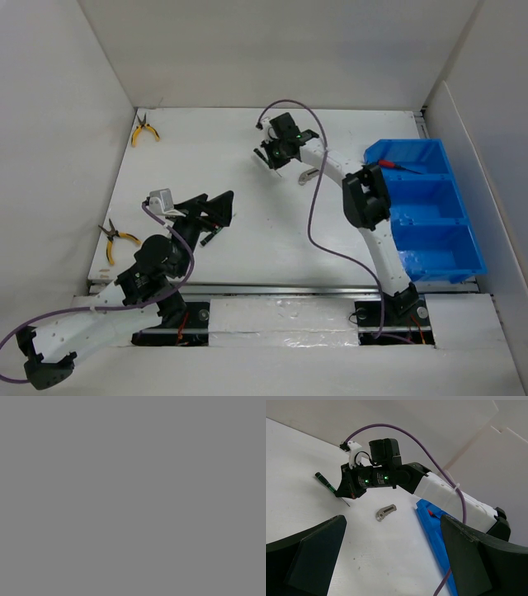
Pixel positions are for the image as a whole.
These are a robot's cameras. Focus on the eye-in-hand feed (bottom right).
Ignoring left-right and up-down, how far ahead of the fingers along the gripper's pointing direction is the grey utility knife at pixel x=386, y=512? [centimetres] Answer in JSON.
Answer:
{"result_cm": 25.8}
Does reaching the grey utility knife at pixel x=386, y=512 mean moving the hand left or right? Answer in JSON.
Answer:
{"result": "left"}
